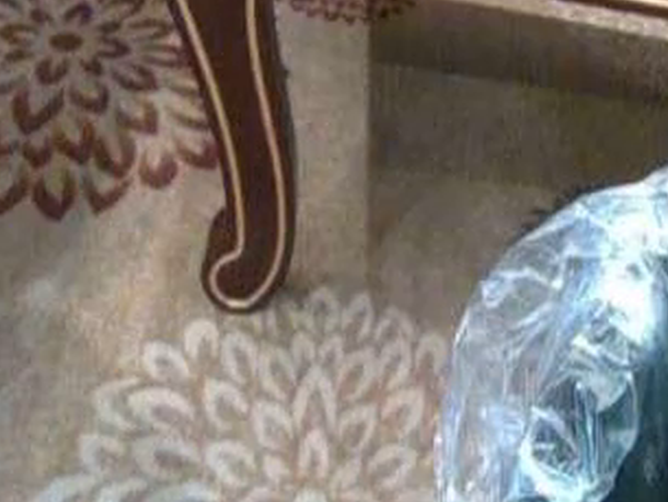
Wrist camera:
Does pixel x=288, y=178 or pixel x=139, y=202 sit farther from the camera? Tell me briefly.

It would be pixel x=139, y=202.

Q: distance between pixel x=590, y=215 and pixel x=139, y=202, in cm? Tell me briefly.

About 74.4 cm apart.

If you measured straight from pixel x=507, y=104 to pixel x=288, y=178 with a ruler, what would you get, in cm? Tell me briefly.

Straight line: 48.8 cm.

what is distance of pixel x=625, y=419 to the camera
I need it in cm. Tell me briefly.

About 15.7 cm from the camera.

What's the distance from my viewpoint to pixel x=51, y=139, in cm? Tell me briefly.

93.8 cm from the camera.

